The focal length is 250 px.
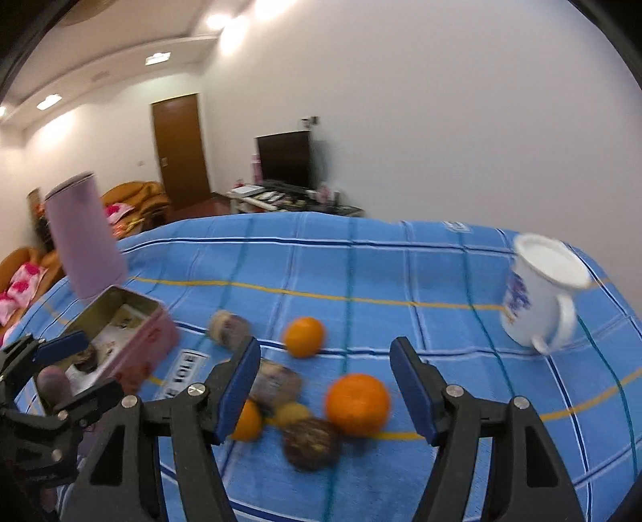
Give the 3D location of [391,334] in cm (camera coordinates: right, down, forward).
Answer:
(6.7, 5.8, 23.5)

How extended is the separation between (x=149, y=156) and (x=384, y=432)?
14.917ft

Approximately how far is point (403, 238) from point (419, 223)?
0.131 ft

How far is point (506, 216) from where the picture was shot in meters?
0.881

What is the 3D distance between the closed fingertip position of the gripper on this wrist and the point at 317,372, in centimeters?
9.1

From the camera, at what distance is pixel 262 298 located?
0.289 meters

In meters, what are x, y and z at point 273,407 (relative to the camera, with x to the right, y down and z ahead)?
(-0.036, 0.093, 0.157)

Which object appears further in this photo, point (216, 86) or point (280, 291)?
point (216, 86)

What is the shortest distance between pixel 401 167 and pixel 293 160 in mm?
854

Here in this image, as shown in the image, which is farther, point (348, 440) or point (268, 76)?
point (268, 76)

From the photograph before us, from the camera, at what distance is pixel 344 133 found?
141.2 centimetres

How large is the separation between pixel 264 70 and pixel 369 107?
1.352 m

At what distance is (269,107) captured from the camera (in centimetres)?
186.3

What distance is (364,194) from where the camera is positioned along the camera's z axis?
1516 millimetres

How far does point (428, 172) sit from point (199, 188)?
155.87 inches

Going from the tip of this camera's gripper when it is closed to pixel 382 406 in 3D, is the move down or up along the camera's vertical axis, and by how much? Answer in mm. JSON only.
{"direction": "down", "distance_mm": 49}

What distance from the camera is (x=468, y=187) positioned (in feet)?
3.226

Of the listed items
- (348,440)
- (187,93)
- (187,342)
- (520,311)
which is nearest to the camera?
(348,440)

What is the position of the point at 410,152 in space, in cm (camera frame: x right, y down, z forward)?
(46.5, -66.5, 114.4)

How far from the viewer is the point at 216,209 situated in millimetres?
3369

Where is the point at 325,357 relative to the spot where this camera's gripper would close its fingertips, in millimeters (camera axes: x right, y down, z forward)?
(1, 38, 91)

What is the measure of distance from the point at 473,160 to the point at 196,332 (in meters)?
1.226

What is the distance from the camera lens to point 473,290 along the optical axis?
271mm

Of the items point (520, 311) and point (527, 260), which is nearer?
point (527, 260)

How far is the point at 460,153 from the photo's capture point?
0.939 m

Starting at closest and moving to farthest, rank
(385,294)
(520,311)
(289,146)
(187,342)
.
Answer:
1. (520,311)
2. (187,342)
3. (385,294)
4. (289,146)

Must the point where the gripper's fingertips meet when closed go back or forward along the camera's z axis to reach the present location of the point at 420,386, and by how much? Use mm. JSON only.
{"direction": "back", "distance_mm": 53}
